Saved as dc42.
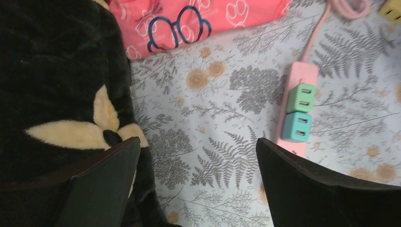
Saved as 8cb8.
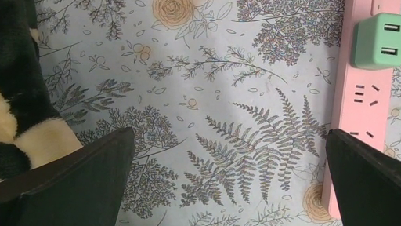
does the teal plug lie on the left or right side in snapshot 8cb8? Right
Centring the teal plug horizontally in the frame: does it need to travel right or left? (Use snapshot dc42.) Left
